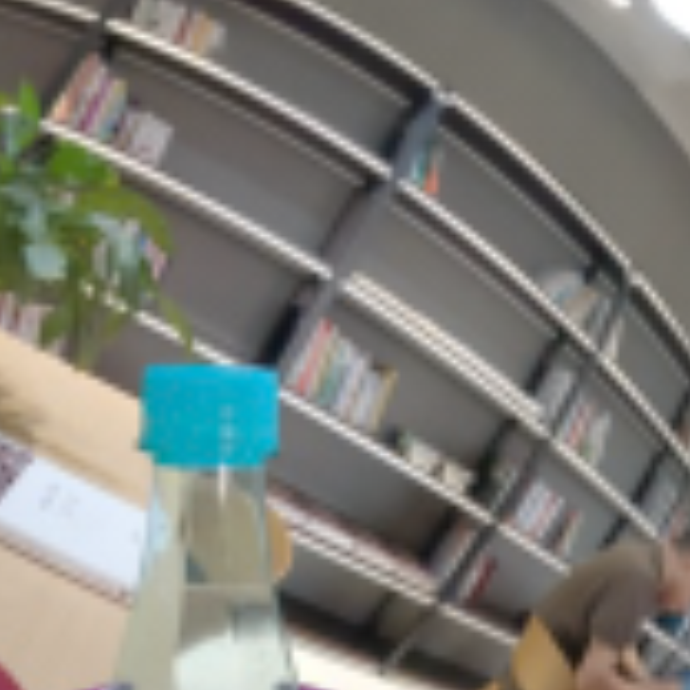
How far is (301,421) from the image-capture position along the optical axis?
7.451 ft

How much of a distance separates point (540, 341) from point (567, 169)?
81.6 cm

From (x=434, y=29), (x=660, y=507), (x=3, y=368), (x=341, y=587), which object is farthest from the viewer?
(x=660, y=507)

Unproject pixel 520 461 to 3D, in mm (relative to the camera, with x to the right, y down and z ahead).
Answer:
(826, 489, 2553)

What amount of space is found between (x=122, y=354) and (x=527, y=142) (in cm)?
193.5

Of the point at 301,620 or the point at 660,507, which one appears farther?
the point at 660,507

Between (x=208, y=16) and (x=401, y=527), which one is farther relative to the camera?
(x=401, y=527)

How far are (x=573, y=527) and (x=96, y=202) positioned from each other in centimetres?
257.3

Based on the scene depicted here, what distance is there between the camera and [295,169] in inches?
82.98

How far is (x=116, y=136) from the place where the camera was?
69.88 inches

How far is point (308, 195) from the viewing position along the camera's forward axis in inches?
84.08

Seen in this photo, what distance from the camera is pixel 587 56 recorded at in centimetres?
244.7

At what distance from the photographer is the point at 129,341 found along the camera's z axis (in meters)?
1.990

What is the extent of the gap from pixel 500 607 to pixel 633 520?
2.958 feet

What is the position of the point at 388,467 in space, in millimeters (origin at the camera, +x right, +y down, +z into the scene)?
(191, 505, 2418)

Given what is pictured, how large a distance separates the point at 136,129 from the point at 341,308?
98.9cm

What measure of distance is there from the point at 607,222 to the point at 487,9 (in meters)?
1.110

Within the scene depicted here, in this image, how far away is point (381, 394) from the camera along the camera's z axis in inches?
83.81

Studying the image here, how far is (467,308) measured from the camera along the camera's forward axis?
2373 millimetres

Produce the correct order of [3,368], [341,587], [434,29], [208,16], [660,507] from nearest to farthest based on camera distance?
[3,368] → [208,16] → [434,29] → [341,587] → [660,507]

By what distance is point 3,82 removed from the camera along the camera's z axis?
1.736 meters

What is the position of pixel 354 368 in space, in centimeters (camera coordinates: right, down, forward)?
(3.7, 8.0, 207.2)

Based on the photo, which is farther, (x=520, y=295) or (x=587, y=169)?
(x=587, y=169)
